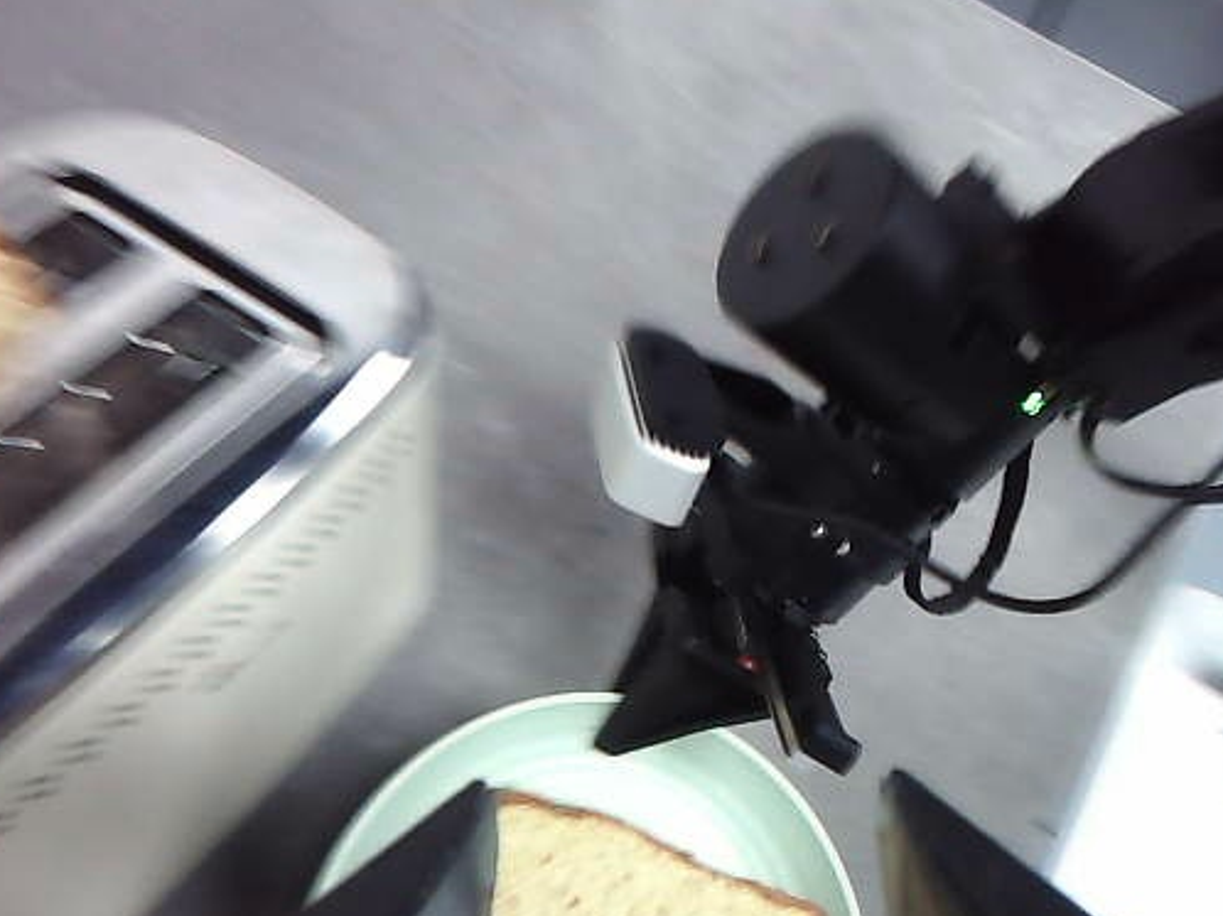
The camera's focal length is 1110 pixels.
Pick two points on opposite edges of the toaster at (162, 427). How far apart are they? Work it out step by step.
Actual size ≈ 26.9 cm
Edges: (162, 124), (162, 895)
Size in pixels = 895 - 124 = 771 px
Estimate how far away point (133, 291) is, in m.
0.345
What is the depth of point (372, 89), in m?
0.708
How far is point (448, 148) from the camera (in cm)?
69.3
